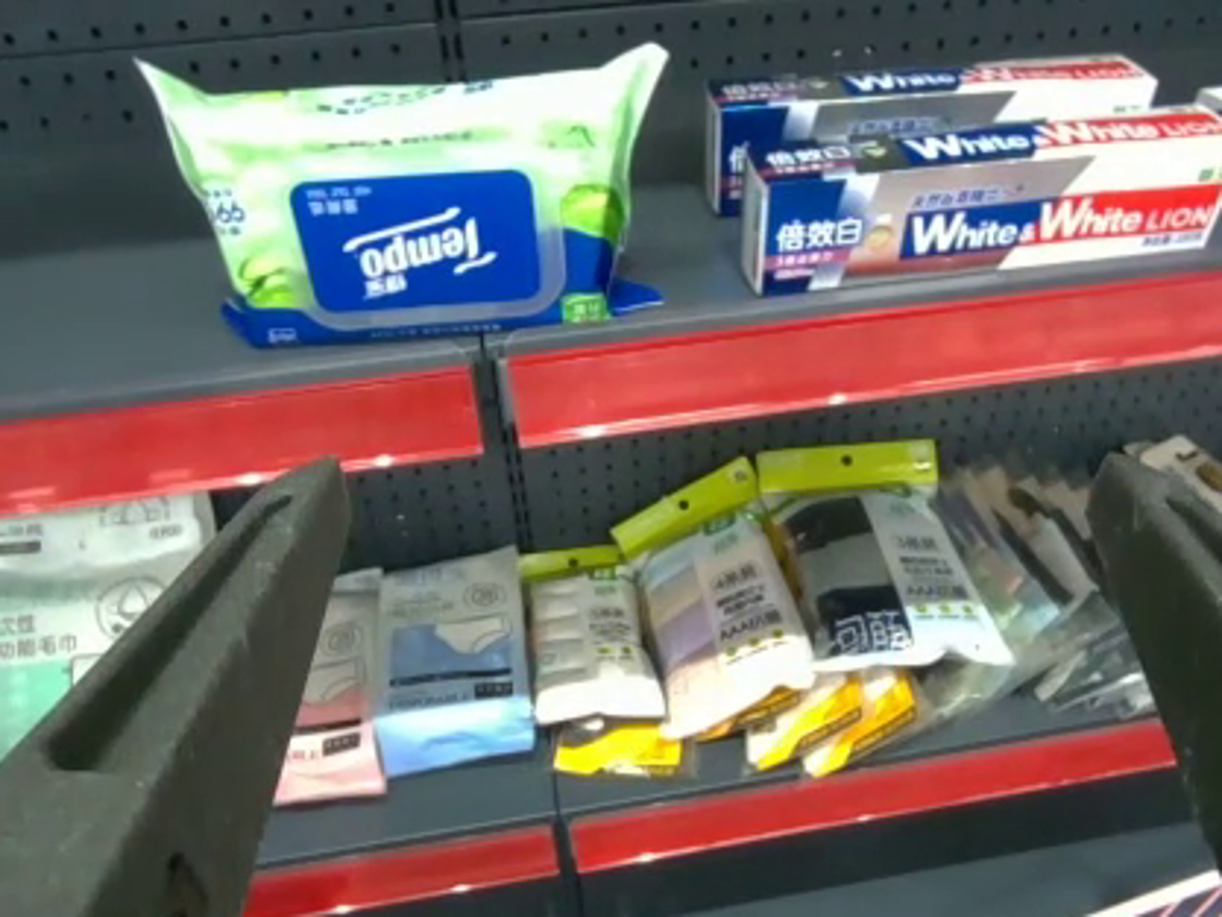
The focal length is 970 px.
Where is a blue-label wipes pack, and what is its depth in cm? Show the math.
Position in the image: (455, 695)
Opposite edges: (388, 668), (525, 655)
Span in pixels = √((525 - 388)² + (668 - 655)²) = 138 px
True span ≈ 10.9 cm
Distance = focal length × true span / span in pixels = 970 × 10.9 / 138 = 76.6 cm
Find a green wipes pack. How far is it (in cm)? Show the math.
Position in the image: (417, 203)
Opposite edges: (206, 205), (627, 188)
Span in pixels = √((627 - 206)² + (205 - 188)²) = 421 px
True span ≈ 17.1 cm
Distance = focal length × true span / span in pixels = 970 × 17.1 / 421 = 39.4 cm
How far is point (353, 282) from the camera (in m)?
0.411
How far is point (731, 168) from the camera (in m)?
0.496
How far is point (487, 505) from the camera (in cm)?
84.4
